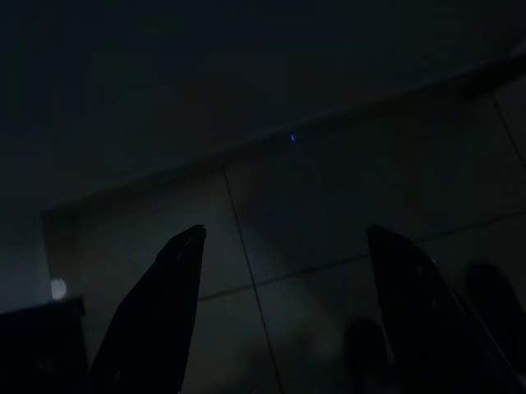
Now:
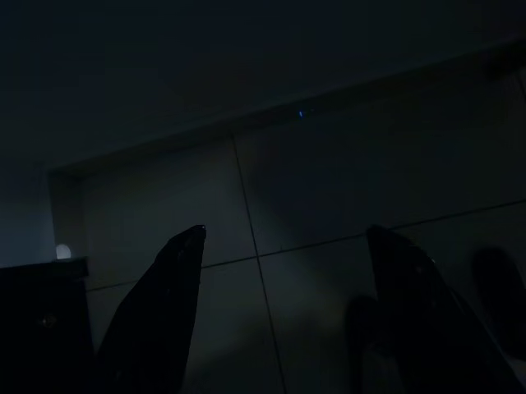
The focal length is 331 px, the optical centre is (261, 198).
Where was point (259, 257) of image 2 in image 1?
[256, 286]
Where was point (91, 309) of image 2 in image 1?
[88, 348]
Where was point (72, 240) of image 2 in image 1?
[68, 278]
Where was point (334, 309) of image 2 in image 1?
[333, 335]
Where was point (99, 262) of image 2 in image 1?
[96, 299]
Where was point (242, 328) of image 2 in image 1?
[242, 359]
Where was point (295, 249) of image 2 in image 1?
[291, 276]
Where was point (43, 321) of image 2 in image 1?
[39, 365]
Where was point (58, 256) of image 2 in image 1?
[54, 296]
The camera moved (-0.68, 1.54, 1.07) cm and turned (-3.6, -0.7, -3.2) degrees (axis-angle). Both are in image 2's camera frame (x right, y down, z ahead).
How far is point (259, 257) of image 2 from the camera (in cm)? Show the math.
In image 1: (256, 286)
Lens distortion: small
With the camera's turn undone = (256, 286) rotated by (3.6, 0.7, 3.2) degrees = (256, 264)
Shift in y = 264 - 257 = 7 px, too small to triangulate
Depth: about 66.0 cm
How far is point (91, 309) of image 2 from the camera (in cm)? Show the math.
In image 1: (88, 348)
Lens distortion: small
With the camera's turn undone = (88, 348) rotated by (3.6, 0.7, 3.2) degrees = (90, 313)
Shift in y = 313 - 309 = 4 px, too small to triangulate
Depth: about 71.4 cm
